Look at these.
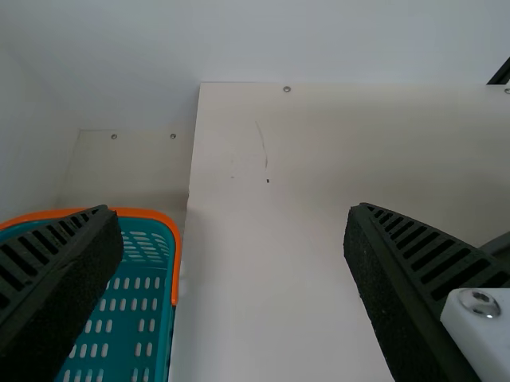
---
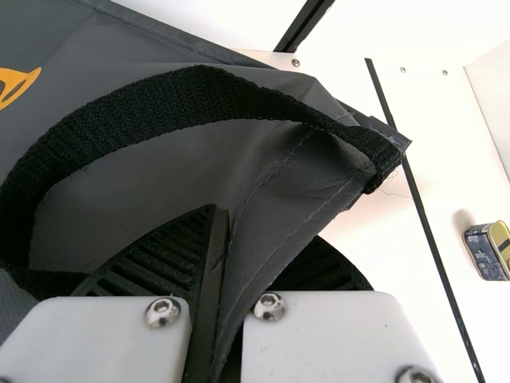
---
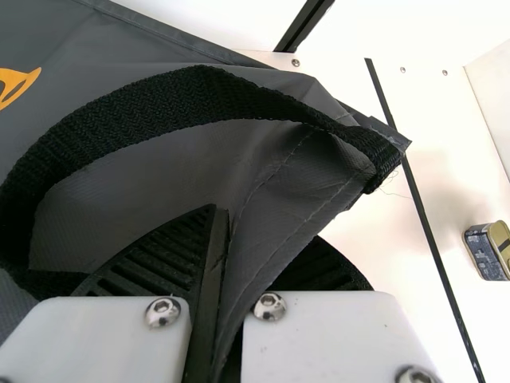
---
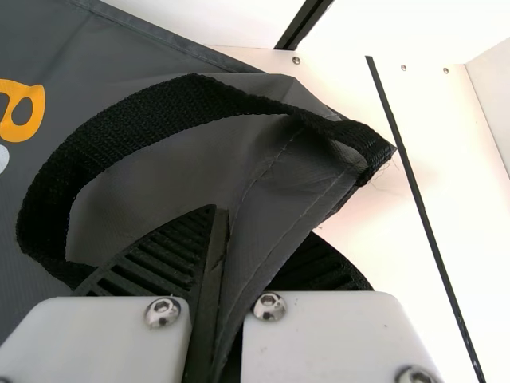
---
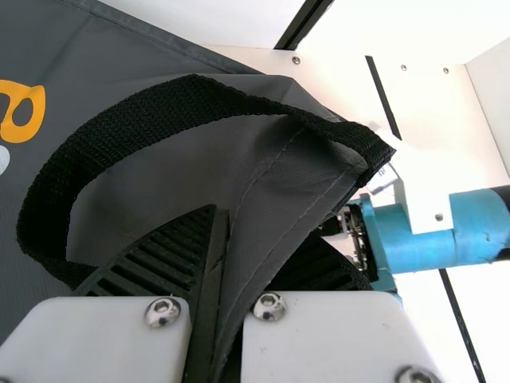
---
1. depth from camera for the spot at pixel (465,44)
approximately 62.3 centimeters
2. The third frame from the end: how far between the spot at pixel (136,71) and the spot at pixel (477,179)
approximately 64.7 centimeters
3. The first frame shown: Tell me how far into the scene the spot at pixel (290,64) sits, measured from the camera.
approximately 56.5 centimeters
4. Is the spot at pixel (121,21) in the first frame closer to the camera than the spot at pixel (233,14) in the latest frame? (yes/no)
no
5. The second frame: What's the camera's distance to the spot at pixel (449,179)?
approximately 57.6 centimeters
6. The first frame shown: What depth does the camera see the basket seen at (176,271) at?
approximately 35.9 centimeters
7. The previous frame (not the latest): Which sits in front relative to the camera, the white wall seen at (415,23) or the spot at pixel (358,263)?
the spot at pixel (358,263)
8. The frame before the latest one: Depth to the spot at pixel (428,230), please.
approximately 51.2 centimeters
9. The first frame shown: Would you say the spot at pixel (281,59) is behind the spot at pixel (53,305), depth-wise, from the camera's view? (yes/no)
yes
